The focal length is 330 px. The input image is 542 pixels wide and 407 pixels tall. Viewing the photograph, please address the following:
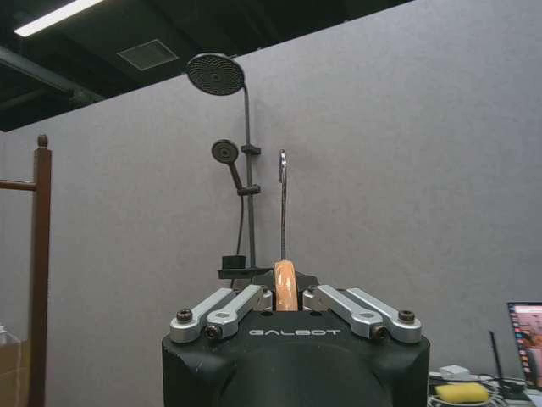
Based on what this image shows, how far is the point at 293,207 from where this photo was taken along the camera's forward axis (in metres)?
1.458

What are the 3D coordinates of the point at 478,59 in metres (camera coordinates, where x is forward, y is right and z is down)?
(1.241, 0.797, -0.552)

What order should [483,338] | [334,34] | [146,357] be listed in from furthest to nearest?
[146,357] > [334,34] > [483,338]

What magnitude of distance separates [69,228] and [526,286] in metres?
2.285

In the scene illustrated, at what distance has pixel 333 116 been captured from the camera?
1439 millimetres

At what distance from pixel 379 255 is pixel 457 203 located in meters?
0.341

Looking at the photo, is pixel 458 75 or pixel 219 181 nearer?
pixel 458 75

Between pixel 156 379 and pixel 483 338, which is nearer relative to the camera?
pixel 483 338

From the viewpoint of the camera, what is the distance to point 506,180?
1163mm

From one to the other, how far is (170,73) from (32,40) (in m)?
1.692

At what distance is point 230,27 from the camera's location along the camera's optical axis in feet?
12.637

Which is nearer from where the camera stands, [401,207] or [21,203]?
[401,207]

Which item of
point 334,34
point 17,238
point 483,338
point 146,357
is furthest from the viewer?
point 17,238

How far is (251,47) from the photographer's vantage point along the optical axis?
414.2cm

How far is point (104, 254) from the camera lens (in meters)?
1.880

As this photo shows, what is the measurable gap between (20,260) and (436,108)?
2.602 metres

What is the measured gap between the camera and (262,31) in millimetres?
3966

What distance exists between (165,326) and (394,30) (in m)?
1.715

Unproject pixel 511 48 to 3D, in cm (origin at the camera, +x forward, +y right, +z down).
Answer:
(120.3, 89.5, -57.5)

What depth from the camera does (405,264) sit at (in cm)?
126.1

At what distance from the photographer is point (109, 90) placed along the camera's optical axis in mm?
5099

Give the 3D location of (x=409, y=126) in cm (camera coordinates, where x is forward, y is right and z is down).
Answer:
(131.0, 56.5, -31.4)

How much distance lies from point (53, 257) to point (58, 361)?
61.0 cm
